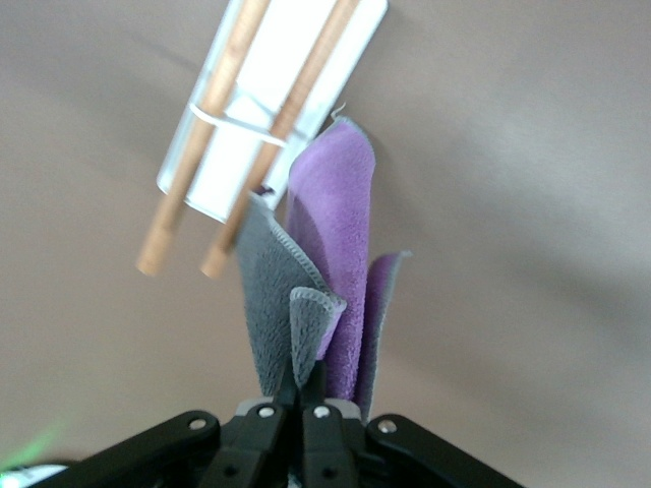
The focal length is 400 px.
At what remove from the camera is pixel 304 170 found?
0.804 ft

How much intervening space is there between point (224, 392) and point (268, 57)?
39.5cm

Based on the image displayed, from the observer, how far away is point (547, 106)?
0.349 meters

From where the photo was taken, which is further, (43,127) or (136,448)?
(43,127)

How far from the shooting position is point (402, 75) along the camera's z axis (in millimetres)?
338

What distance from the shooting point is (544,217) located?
1.298 ft

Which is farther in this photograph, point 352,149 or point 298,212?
point 352,149

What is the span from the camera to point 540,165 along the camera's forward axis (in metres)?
0.373

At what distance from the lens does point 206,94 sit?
8.72 inches

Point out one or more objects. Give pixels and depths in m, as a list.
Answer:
- towel [337,275]: 0.182 m
- rack [268,102]: 0.344 m

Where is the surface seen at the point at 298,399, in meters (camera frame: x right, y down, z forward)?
(-0.010, 0.050, 0.130)

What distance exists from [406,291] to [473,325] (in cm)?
9.5

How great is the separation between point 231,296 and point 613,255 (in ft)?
1.359

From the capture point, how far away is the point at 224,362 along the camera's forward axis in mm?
480

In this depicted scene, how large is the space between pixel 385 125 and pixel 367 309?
0.212 metres

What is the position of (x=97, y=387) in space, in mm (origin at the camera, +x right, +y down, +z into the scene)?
(-296, 178, 499)

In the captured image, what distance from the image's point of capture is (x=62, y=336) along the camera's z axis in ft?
1.514

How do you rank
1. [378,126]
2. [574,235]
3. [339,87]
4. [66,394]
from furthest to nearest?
[66,394]
[574,235]
[378,126]
[339,87]
